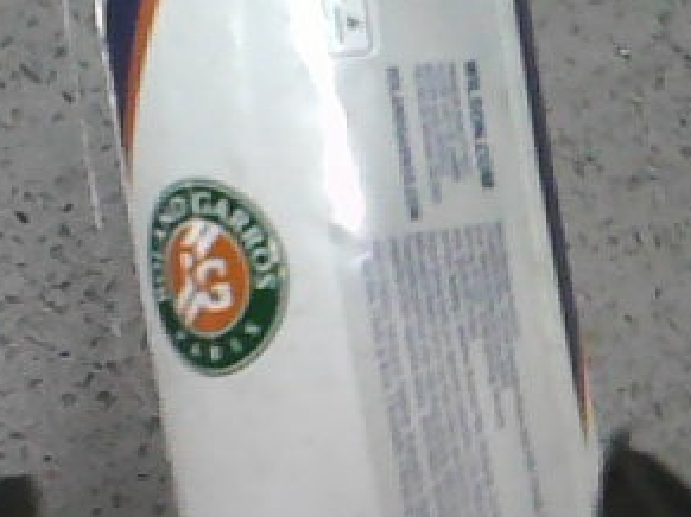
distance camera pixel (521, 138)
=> 5 inches.
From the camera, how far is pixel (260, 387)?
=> 5 inches.
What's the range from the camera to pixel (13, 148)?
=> 9 inches.
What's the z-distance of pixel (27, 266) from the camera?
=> 9 inches.
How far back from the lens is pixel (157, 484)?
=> 9 inches.
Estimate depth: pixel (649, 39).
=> 10 inches.
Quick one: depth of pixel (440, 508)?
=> 5 inches.
